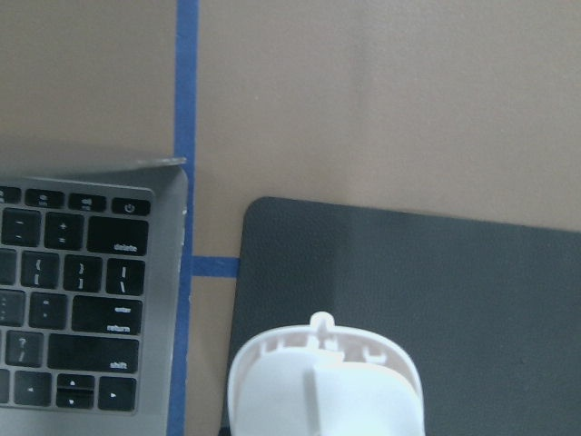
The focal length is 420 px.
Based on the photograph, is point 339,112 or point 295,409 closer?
point 295,409

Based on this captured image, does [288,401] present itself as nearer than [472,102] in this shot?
Yes

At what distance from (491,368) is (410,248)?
0.074m

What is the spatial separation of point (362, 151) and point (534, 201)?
8.8cm

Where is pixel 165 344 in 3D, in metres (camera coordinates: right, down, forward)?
(-0.058, 0.058, 0.196)

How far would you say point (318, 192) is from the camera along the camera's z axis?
7.85 inches

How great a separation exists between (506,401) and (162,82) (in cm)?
22.8

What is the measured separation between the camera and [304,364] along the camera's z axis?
0.135m

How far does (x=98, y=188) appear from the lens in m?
0.186

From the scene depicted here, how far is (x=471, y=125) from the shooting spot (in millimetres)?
199

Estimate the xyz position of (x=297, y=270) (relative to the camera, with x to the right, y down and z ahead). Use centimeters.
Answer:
(0.3, 2.4, 20.2)

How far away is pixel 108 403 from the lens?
0.640 ft

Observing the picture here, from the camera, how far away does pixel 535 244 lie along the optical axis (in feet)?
0.673

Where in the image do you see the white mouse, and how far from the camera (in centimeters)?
(323, 381), 13.3 centimeters

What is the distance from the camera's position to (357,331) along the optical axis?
0.204 meters

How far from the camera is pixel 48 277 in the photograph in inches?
7.37

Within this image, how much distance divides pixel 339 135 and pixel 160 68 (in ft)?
0.287
